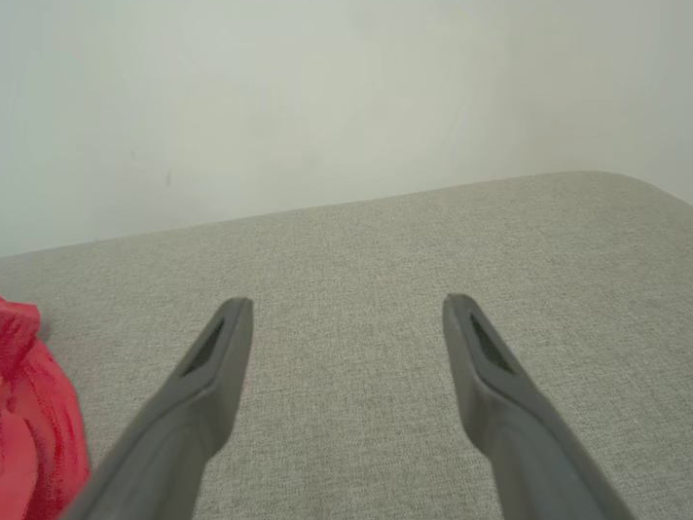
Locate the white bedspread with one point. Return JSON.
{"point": null}
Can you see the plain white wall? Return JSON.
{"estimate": true}
